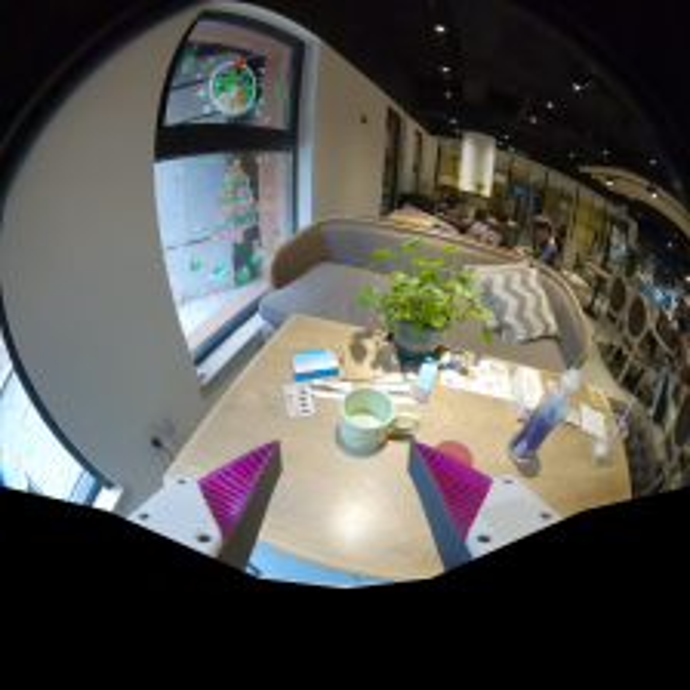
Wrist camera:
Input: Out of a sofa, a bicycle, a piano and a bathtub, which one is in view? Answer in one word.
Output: Sofa
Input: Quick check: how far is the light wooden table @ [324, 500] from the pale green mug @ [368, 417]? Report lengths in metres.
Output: about 0.20 metres
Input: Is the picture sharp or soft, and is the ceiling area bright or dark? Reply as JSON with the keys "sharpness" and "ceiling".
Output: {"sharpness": "soft", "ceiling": "dark"}
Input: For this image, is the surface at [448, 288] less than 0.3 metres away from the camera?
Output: no
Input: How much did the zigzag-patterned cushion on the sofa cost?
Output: The photo can't tell me what the cushion cost.
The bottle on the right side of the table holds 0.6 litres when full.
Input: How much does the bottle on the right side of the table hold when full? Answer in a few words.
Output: 0.6 litres
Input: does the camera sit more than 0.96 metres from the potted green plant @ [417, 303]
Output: no
